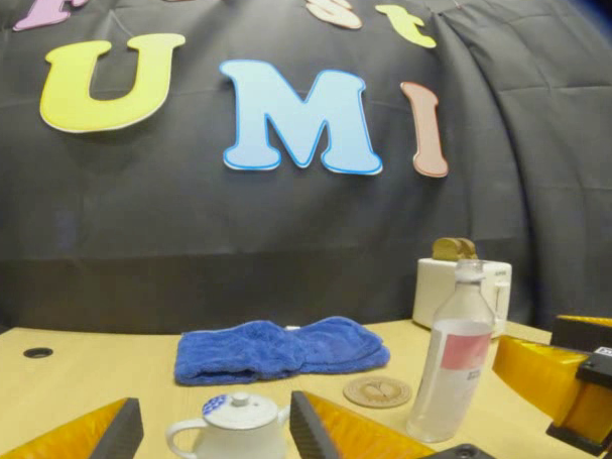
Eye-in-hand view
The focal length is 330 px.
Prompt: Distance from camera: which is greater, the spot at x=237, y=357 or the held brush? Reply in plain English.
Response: This image doesn't seem to have a held brush in it.

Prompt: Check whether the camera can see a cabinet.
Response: No

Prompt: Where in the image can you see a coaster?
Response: x=377, y=390

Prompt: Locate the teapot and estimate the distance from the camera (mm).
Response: x=235, y=438, 196 millimetres

